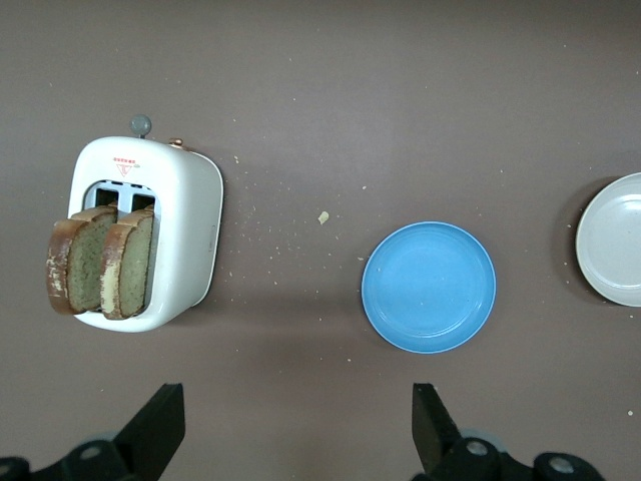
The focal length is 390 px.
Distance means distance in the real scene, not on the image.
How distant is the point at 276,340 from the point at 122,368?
25.3 cm

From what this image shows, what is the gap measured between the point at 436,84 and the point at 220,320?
1.573ft

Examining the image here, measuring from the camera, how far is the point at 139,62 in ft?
1.85

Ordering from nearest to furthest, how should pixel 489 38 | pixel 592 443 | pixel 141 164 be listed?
pixel 141 164 → pixel 489 38 → pixel 592 443

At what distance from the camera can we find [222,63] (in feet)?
1.85

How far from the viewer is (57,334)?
2.005 ft

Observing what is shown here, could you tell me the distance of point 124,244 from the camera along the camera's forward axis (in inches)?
14.31

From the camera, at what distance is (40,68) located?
0.57 m

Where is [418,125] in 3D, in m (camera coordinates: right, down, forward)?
(0.139, -0.175, 0.569)

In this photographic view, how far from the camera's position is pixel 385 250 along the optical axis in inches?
22.83

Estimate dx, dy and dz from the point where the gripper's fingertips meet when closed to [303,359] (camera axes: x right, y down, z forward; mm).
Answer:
(-21, 118, 446)

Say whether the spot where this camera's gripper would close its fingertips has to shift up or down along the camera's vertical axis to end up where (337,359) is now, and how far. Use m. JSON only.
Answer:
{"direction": "down", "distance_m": 0.117}

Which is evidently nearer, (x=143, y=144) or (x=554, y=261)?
(x=143, y=144)

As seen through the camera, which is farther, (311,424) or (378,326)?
(311,424)

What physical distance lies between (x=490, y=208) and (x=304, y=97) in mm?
321

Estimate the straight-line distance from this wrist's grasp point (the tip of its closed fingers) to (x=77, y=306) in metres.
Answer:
0.33

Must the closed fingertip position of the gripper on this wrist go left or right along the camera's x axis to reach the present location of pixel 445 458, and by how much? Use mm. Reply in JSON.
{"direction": "right", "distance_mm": 43}

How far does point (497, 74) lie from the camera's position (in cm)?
56.0

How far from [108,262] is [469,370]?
1.734 ft

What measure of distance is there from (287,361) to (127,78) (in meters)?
0.49

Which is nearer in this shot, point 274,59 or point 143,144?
point 143,144

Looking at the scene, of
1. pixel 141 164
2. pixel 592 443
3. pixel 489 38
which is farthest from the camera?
pixel 592 443

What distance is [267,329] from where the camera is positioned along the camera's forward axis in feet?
1.99

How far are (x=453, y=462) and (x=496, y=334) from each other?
562 millimetres

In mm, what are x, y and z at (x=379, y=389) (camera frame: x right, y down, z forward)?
(87, 229, 613)

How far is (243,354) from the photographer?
2.003 ft

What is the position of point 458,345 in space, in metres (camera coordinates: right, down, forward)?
(0.201, 0.151, 0.580)
